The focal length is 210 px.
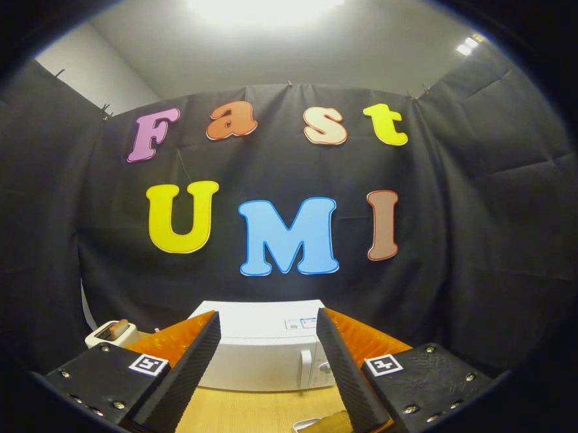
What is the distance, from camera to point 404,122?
84.9 cm

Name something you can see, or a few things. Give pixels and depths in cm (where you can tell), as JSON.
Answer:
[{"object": "cream-coloured toaster", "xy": [109, 333], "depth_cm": 38.4}, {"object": "pale wooden bench", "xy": [247, 418]}, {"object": "upright handle", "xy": [307, 369], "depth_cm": 38.9}, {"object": "microwave", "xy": [263, 350], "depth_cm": 39.3}]

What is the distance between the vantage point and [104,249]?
676 millimetres

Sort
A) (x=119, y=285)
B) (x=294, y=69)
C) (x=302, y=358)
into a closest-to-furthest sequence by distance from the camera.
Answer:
(x=302, y=358) < (x=119, y=285) < (x=294, y=69)

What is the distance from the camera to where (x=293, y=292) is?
713 millimetres

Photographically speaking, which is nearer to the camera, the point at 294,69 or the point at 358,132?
the point at 358,132

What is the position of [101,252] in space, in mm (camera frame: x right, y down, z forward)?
(-831, 171, 672)

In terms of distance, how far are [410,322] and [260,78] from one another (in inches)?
102.01

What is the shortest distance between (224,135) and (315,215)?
53.1 centimetres

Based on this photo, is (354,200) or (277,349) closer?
(277,349)

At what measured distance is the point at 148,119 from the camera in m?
0.808

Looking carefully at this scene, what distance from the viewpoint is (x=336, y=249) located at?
0.736 metres

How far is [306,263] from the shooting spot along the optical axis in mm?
725

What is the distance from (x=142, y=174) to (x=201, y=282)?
58.1 cm

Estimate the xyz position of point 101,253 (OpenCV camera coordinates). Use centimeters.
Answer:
(-83.1, 17.8, 67.1)

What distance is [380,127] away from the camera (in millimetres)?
842

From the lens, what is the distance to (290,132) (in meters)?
0.819

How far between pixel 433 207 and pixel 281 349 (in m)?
0.825
